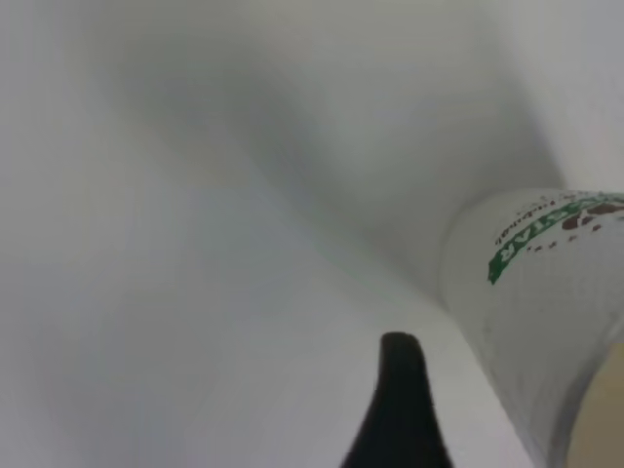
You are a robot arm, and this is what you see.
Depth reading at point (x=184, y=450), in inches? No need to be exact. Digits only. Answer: 10
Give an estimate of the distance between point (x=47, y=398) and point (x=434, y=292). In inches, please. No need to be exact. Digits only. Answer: 6
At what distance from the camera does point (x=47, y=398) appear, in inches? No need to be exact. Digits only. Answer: 9
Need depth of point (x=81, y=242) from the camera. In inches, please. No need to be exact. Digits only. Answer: 9
